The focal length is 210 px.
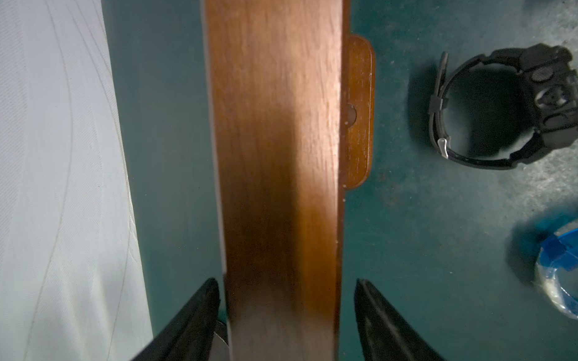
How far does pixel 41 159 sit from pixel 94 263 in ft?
0.566

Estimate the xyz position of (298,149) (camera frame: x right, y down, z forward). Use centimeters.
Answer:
(0.3, -1.0, 6.8)

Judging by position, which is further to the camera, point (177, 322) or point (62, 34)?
point (62, 34)

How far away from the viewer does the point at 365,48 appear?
0.167 m

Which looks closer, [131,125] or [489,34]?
[489,34]

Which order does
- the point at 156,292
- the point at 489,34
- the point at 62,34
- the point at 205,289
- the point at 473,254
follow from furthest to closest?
the point at 156,292, the point at 62,34, the point at 473,254, the point at 489,34, the point at 205,289

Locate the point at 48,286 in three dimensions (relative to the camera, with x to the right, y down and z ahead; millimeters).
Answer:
(-355, 146, 308)

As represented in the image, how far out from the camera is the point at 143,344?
42.1 centimetres

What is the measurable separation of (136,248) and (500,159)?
1.756 ft

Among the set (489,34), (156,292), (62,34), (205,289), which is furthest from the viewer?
(156,292)

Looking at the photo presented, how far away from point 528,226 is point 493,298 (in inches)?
2.50

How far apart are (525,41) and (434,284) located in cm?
18.8

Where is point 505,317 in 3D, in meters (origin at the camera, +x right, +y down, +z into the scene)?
(0.178, 0.106, 0.177)

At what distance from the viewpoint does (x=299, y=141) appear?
6.7 cm

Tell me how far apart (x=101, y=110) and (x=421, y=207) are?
1.616 feet

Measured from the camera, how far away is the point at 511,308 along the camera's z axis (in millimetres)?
174

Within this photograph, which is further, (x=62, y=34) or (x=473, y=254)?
(x=62, y=34)

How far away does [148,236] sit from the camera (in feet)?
1.270

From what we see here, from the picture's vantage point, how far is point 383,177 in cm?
19.5

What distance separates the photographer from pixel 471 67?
148 mm

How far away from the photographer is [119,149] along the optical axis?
379 millimetres

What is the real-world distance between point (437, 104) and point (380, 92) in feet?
0.154

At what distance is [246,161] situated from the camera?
7.1 centimetres
